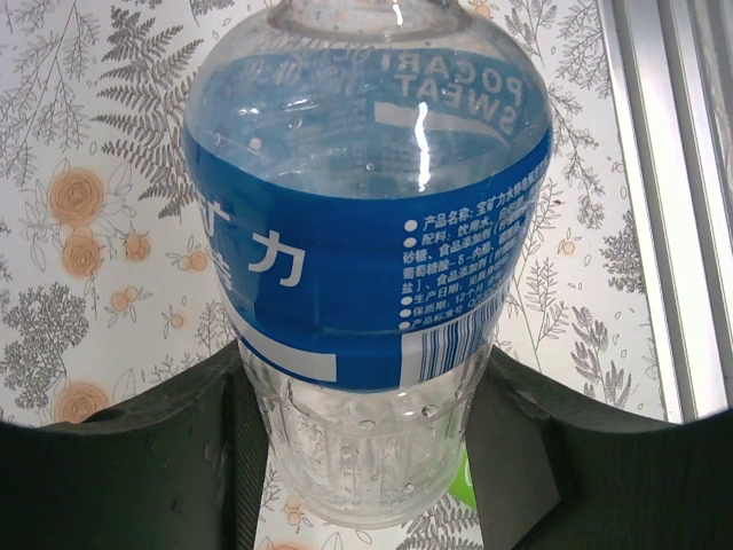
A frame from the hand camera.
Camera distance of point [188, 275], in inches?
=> around 11.9 in
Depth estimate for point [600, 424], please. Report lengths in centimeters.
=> around 6.7 cm
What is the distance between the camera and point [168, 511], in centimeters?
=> around 7.0 cm
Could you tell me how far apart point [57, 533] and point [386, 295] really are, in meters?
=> around 0.049 m
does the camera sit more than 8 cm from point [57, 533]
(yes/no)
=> no
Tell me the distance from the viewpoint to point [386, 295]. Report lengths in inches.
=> around 2.7 in
